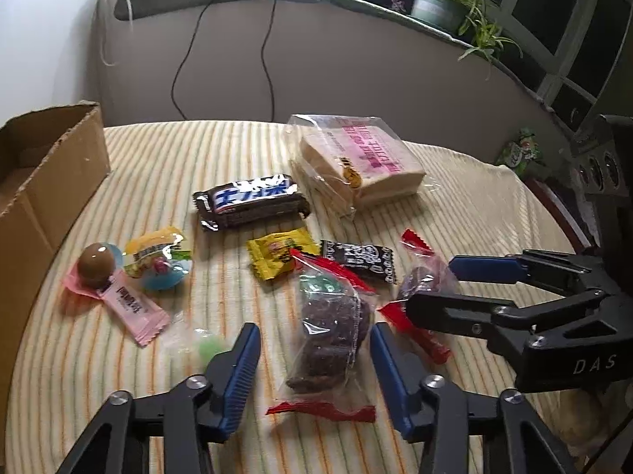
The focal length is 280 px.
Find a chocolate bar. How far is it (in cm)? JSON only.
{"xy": [232, 204], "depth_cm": 16.4}
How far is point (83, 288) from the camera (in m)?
0.117
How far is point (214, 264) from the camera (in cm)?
15.6
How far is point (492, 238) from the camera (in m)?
0.245
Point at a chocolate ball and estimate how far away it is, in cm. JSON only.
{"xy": [96, 262], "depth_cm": 12.1}
